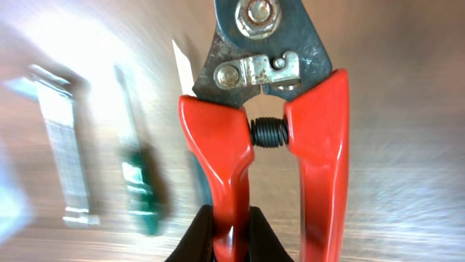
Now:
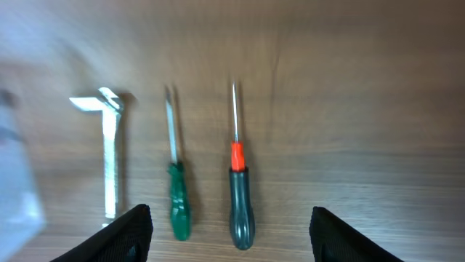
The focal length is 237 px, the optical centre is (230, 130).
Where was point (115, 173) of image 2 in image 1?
[74, 162]
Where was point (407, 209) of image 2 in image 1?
[449, 199]
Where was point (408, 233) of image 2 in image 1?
[452, 232]
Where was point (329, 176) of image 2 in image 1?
hidden
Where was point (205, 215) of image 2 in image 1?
[175, 206]
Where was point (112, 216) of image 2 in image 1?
[80, 209]
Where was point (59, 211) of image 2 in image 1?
[34, 203]
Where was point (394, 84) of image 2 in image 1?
[415, 10]
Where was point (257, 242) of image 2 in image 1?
hidden
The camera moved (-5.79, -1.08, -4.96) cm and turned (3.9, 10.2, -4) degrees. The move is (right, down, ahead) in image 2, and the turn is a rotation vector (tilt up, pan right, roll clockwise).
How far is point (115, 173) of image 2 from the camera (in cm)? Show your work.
Same point in image 1: (74, 162)
Lens distortion: small
Corrected for the turn = (74, 162) rotated by (-3.9, -10.2, 4) degrees = (-1, 170)
Parallax in x = -1 - 115 = -116 px
Pixels from centre = -1 - 230 = -231 px
Depth = (focal length * move right - pixels from centre * move ahead) / parallax = (237 * (-5.79) - (-231) * (-4.96)) / (-116) = (-1372.23 - 1145.76) / (-116) = -2517.99 / (-116) = 21.7 cm
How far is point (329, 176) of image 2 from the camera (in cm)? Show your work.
Same point in image 1: hidden, so can't triangulate
Depth ~ 21.2 cm
